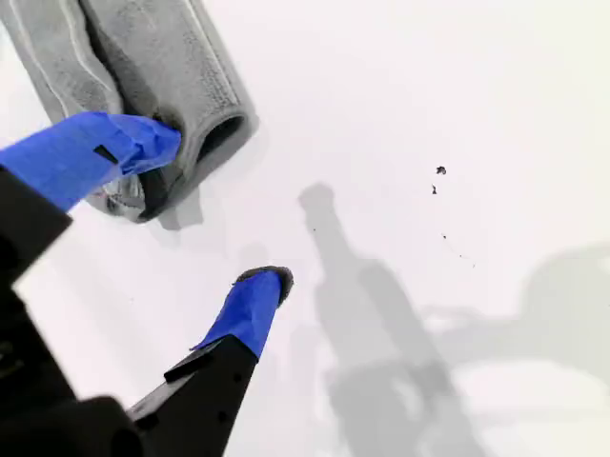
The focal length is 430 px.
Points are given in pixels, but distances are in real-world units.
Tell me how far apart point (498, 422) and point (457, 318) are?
0.05 metres

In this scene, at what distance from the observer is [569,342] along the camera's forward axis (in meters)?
0.16

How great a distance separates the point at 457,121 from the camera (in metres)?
0.17

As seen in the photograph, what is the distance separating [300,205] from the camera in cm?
21.0

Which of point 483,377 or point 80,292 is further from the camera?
point 80,292

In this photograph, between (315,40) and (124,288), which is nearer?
(315,40)

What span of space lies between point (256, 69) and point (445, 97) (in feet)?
0.30

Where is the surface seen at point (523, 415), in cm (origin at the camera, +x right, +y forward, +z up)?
(8.6, 17.3, -7.5)

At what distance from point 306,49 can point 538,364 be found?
163 mm

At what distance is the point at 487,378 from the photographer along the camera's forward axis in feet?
0.58

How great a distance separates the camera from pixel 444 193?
174 millimetres

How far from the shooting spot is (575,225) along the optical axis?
154 mm

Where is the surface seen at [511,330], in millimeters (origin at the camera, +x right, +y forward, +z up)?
(79, 170, -40)

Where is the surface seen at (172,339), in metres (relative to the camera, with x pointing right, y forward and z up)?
(-0.087, 0.275, -0.071)

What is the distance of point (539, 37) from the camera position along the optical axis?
0.15m

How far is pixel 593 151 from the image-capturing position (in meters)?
0.15

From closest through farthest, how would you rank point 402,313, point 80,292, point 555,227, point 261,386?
point 555,227 < point 402,313 < point 261,386 < point 80,292

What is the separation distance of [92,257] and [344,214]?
0.660ft

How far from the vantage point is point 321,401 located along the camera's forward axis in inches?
8.73

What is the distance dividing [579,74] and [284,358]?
0.18 meters

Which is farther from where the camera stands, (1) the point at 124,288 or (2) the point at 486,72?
(1) the point at 124,288

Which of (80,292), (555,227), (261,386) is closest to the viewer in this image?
(555,227)

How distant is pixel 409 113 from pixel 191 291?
16.4 cm
